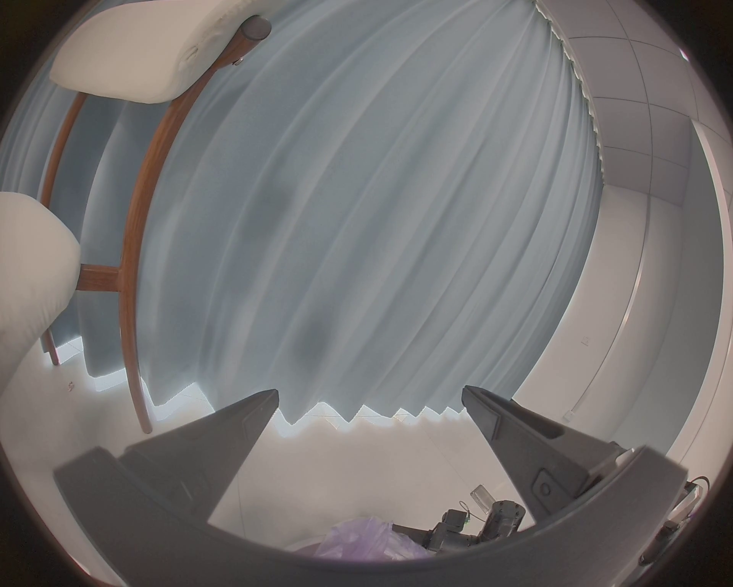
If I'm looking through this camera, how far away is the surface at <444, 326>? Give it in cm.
Depth: 64.0 centimeters.
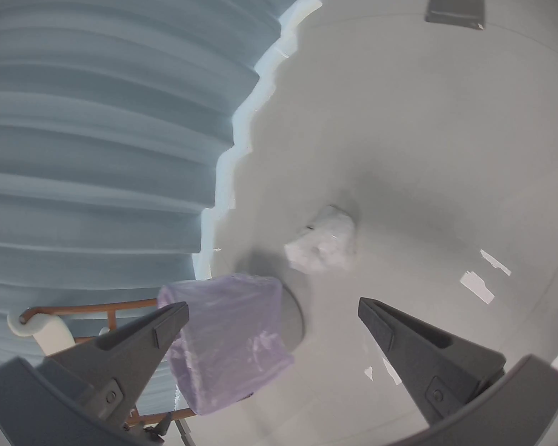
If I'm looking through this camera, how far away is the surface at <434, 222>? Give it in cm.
Depth: 19.4 centimeters.
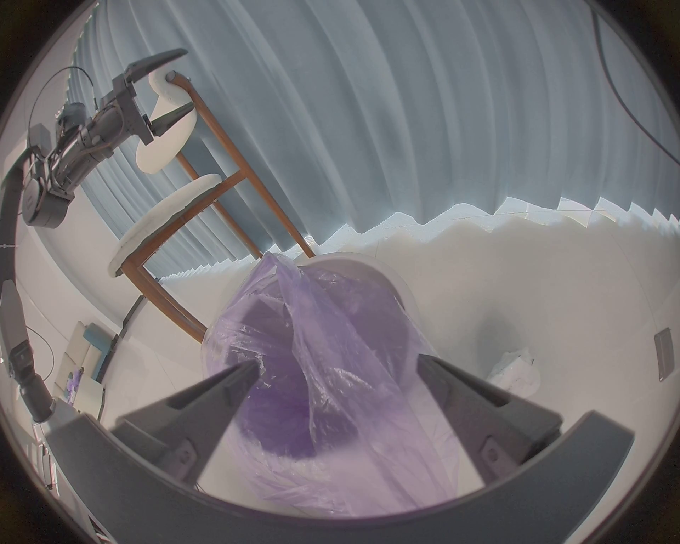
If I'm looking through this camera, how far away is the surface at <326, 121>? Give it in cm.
Depth: 38.0 centimeters.
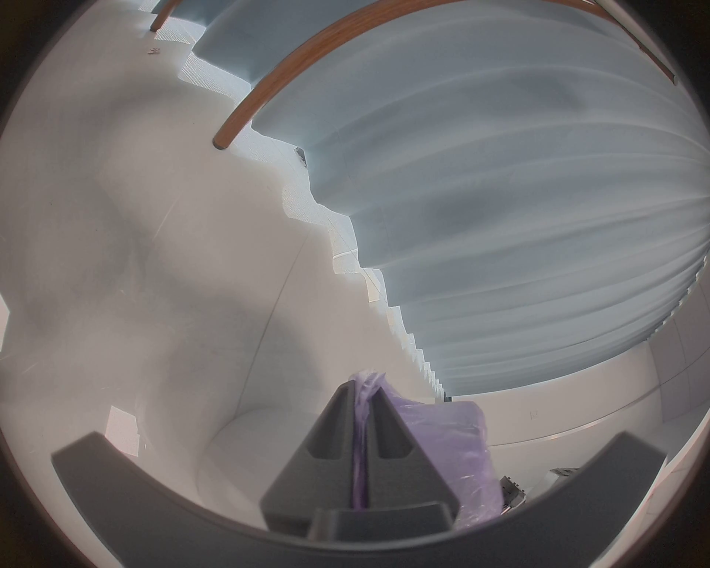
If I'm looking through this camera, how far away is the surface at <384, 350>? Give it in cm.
Depth: 60.0 centimeters.
